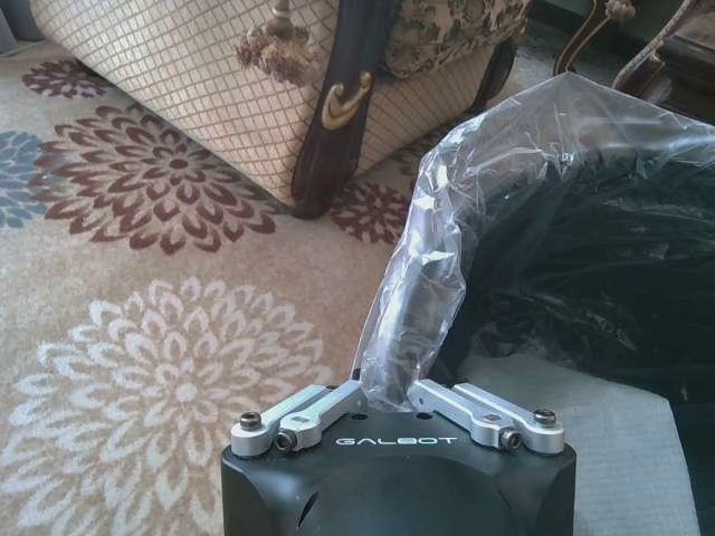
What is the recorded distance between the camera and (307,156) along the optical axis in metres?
0.788

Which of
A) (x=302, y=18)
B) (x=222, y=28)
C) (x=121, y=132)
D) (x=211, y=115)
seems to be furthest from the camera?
(x=121, y=132)

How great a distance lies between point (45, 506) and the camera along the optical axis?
0.514 metres

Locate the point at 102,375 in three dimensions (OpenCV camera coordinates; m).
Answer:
(-0.372, 0.146, 0.629)

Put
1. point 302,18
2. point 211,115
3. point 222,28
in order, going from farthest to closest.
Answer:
point 211,115
point 222,28
point 302,18

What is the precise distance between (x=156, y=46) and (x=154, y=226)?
36.1 cm

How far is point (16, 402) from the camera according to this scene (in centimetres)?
58.3

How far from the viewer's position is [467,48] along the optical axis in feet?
3.010

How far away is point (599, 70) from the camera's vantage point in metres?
1.876

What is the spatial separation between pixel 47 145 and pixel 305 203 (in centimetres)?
58.1

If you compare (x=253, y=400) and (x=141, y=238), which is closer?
(x=253, y=400)

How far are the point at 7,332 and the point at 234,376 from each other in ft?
1.113

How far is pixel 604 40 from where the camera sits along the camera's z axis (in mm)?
1820

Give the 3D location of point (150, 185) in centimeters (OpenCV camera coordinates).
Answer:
(-43.8, -18.5, 91.3)

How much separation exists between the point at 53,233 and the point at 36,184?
0.497 ft

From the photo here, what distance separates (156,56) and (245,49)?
450mm

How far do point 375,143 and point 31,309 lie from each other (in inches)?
27.99

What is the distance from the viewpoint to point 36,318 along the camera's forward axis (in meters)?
0.668

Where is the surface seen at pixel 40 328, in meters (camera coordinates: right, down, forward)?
(-0.483, 0.082, 0.659)

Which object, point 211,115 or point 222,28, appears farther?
point 211,115

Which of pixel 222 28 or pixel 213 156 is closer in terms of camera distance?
pixel 222 28

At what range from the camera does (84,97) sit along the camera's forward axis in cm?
107.4

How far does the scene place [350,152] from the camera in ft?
2.897
